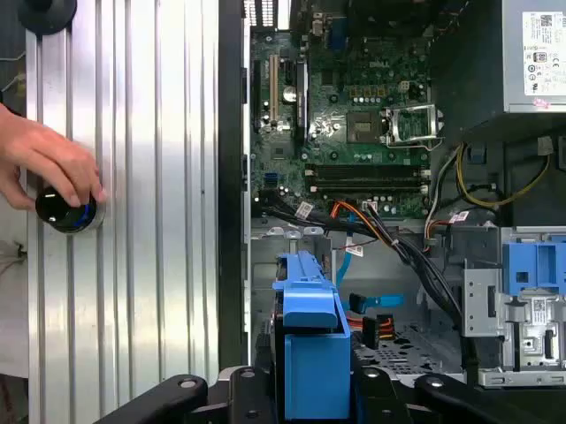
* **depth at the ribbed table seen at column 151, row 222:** 0.47 m.
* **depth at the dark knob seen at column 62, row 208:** 0.42 m.
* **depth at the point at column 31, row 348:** 0.46 m.
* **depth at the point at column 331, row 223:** 0.39 m.
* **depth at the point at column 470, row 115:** 0.37 m.
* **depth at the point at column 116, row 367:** 0.47 m.
